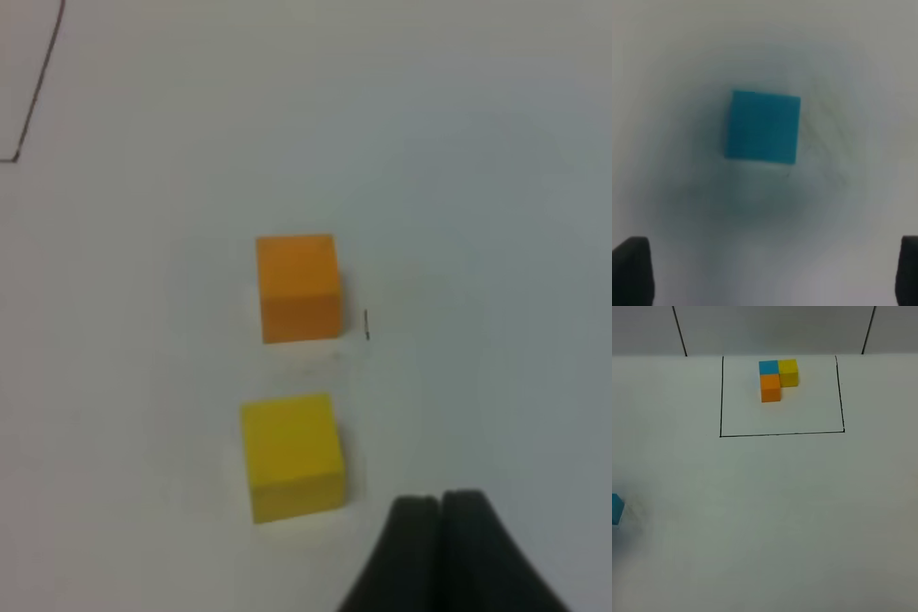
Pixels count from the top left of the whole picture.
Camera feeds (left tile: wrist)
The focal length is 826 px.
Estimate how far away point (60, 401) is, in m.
0.410
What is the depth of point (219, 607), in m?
0.357
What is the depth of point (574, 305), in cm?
48.8
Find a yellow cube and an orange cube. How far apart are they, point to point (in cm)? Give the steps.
Yellow cube: pixel (291, 456), depth ~ 36.1 cm
Orange cube: pixel (298, 286), depth ~ 41.6 cm
Offset across the image ~ 7.7 cm
Depth offset = 41.6 - 36.1 = 5.5 cm
Straight-line distance = sqrt(offset across the image**2 + depth offset**2) = sqrt(7.7**2 + 5.5**2) = 9.5 cm
